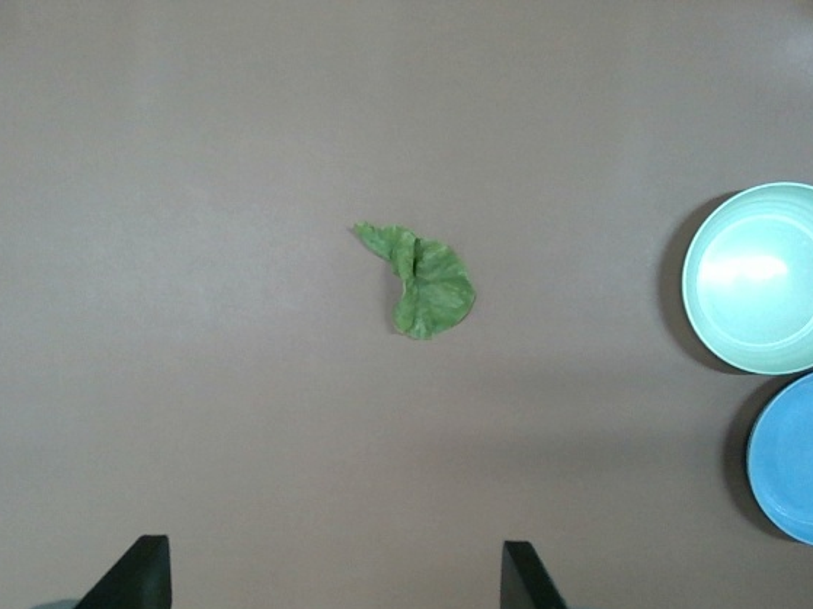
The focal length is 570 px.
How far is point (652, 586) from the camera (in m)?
0.626
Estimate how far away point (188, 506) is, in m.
0.630
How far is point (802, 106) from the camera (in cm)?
58.6
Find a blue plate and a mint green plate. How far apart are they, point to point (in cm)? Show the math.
Blue plate: pixel (790, 457), depth ≈ 60.4 cm
Mint green plate: pixel (757, 276), depth ≈ 58.7 cm
Difference across the image ≈ 19.8 cm
Depth difference = 60.4 - 58.7 = 1.7 cm
Straight-line distance = √(difference across the image² + depth difference²) = √(19.8² + 1.7²) = 19.9 cm
